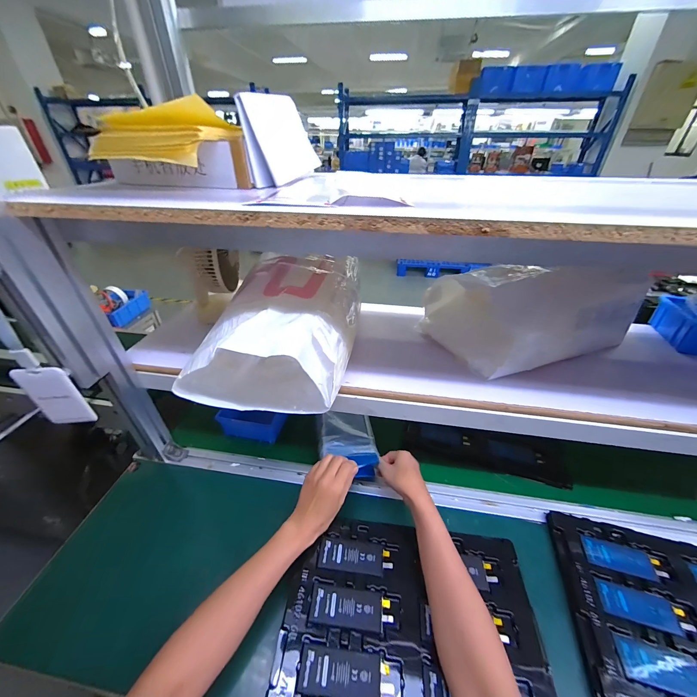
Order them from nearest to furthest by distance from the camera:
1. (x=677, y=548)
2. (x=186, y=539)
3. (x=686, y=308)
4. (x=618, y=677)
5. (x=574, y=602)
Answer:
(x=618, y=677) < (x=574, y=602) < (x=677, y=548) < (x=686, y=308) < (x=186, y=539)

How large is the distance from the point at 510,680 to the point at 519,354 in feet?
1.233

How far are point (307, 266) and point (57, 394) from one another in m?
0.422

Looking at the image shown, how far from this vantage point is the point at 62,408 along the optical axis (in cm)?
45.0

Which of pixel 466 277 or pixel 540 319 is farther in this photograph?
pixel 466 277

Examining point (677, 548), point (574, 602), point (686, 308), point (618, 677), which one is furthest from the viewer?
point (686, 308)

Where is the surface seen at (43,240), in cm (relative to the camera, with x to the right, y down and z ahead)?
(-37.8, -13.4, 36.6)

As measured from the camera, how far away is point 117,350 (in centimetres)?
49.0

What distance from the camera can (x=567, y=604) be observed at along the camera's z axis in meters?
0.429

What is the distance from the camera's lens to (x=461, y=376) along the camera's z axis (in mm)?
518

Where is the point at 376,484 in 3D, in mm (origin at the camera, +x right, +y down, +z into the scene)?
(55, 269, 585)

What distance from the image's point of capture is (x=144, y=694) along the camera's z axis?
29.9cm

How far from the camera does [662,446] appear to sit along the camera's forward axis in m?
0.455

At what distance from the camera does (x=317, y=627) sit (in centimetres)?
38.6

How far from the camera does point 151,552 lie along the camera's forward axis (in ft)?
2.039

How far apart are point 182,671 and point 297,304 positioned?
1.441 ft

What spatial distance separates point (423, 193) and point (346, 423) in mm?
466

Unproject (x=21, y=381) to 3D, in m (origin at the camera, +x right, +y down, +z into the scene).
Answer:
(-0.455, 0.046, 0.411)

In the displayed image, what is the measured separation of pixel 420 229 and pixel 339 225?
7.8 cm

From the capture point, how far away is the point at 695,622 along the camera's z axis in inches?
15.86

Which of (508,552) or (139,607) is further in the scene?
(139,607)

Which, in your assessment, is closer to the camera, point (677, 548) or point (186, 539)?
point (677, 548)

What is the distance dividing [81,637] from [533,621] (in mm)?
741
